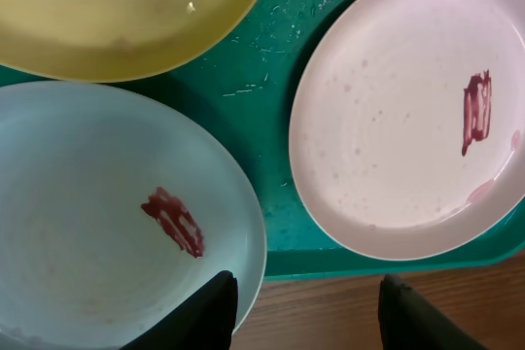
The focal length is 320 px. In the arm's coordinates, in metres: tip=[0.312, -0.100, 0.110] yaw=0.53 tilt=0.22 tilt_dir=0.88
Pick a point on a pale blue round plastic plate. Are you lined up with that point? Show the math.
Pale blue round plastic plate: pixel (84, 233)
Spot straight below the gripper: (269, 161)
Error right in the picture ≈ -0.111 m
Error up in the picture ≈ -0.033 m
Picture right, in the arm's axes = (cos(yaw), sin(yaw)) = (cos(0.53), sin(0.53)) = (0.863, 0.506)
Picture up, in the arm's axes = (-sin(yaw), cos(yaw)) = (-0.506, 0.863)
Move = error right * picture right + error up * picture up = -0.111 * (0.863, 0.506) + (-0.033) * (-0.506, 0.863) = (-0.079, -0.085) m
Goal = tip + move = (0.312, -0.100) + (-0.079, -0.085) = (0.233, -0.185) m
Distance to move = sqrt((-0.079)^2 + (-0.085)^2) = 0.116 m
Lined up (within 0.02 m)? 0.116 >= 0.02, so no
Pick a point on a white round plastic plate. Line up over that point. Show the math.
White round plastic plate: pixel (404, 136)
Spot straight below the gripper: (269, 161)
Error right in the picture ≈ 0.089 m
Error up in the picture ≈ 0.014 m
Picture right, in the arm's axes = (cos(yaw), sin(yaw)) = (cos(0.53), sin(0.53)) = (0.863, 0.506)
Picture up, in the arm's axes = (-sin(yaw), cos(yaw)) = (-0.506, 0.863)
Move = error right * picture right + error up * picture up = 0.089 * (0.863, 0.506) + 0.014 * (-0.506, 0.863) = (0.070, 0.057) m
Goal = tip + move = (0.312, -0.100) + (0.070, 0.057) = (0.382, -0.043) m
Distance to move = sqrt(0.070^2 + 0.057^2) = 0.090 m
Lined up to begin with (within 0.02 m)? 0.090 >= 0.02, so no
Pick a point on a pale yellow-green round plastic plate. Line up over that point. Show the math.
Pale yellow-green round plastic plate: pixel (114, 35)
Spot straight below the gripper: (269, 161)
Error right in the picture ≈ -0.075 m
Error up in the picture ≈ 0.073 m
Picture right, in the arm's axes = (cos(yaw), sin(yaw)) = (cos(0.53), sin(0.53)) = (0.863, 0.506)
Picture up, in the arm's axes = (-sin(yaw), cos(yaw)) = (-0.506, 0.863)
Move = error right * picture right + error up * picture up = -0.075 * (0.863, 0.506) + 0.073 * (-0.506, 0.863) = (-0.102, 0.025) m
Goal = tip + move = (0.312, -0.100) + (-0.102, 0.025) = (0.210, -0.075) m
Distance to move = sqrt((-0.102)^2 + 0.025^2) = 0.105 m
Lined up to begin with (within 0.02 m)? 0.105 >= 0.02, so no
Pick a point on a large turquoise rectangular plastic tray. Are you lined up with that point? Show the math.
Large turquoise rectangular plastic tray: pixel (287, 238)
Spot straight below the gripper: (269, 161)
Error right in the picture ≈ 0.010 m
Error up in the picture ≈ -0.059 m
Picture right, in the arm's axes = (cos(yaw), sin(yaw)) = (cos(0.53), sin(0.53)) = (0.863, 0.506)
Picture up, in the arm's axes = (-sin(yaw), cos(yaw)) = (-0.506, 0.863)
Move = error right * picture right + error up * picture up = 0.010 * (0.863, 0.506) + (-0.059) * (-0.506, 0.863) = (0.038, -0.046) m
Goal = tip + move = (0.312, -0.100) + (0.038, -0.046) = (0.350, -0.146) m
Distance to move = sqrt(0.038^2 + (-0.046)^2) = 0.060 m
Lined up (within 0.02 m)? 0.060 >= 0.02, so no
